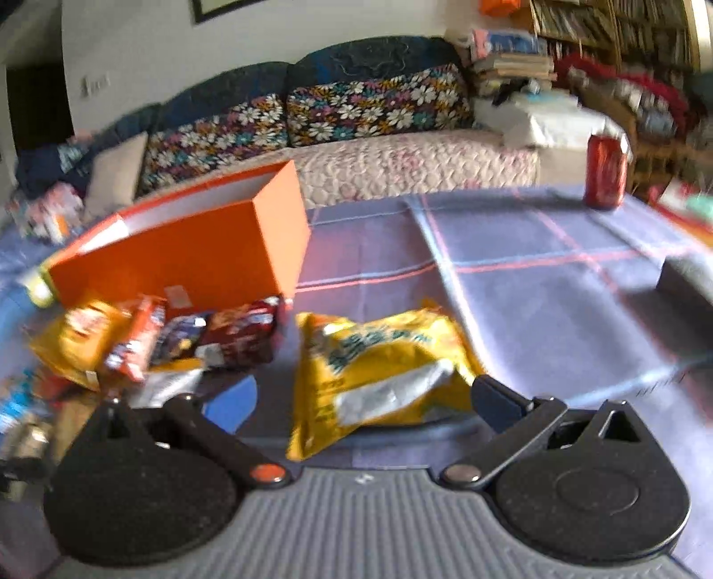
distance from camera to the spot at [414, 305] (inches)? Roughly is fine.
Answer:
I'd say 10 inches.
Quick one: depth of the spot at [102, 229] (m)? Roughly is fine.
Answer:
Approximately 0.33 meters.
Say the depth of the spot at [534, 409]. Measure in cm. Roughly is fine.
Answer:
About 8 centimeters.
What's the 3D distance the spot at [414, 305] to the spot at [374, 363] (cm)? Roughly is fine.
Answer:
They're about 10 centimeters apart.
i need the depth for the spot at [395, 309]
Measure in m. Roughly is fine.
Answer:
0.25 meters, roughly.
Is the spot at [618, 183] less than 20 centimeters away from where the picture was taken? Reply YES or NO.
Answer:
NO
